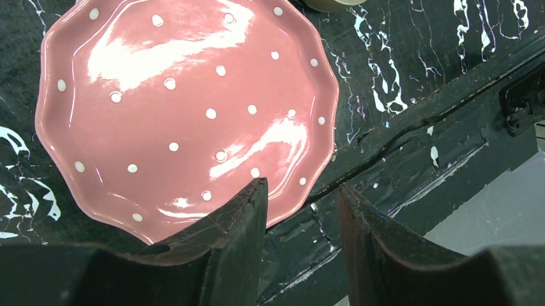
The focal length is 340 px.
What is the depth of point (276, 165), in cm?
26.7
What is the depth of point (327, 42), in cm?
32.8
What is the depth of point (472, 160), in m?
0.436
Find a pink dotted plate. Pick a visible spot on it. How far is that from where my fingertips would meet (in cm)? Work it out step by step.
Where the fingertips would meet: at (300, 186), depth ≈ 14.9 cm
Pink dotted plate: at (189, 95), depth ≈ 23.4 cm
Forward = object depth - fingertip depth = 23.4 - 14.9 = 8.5 cm
Right of the fingertips ≈ -7.9 cm
Down from the fingertips ≈ -5.3 cm
Total distance = √(forward² + right² + down²) = √(8.5² + (-7.9)² + (-5.3)²) = 12.8 cm
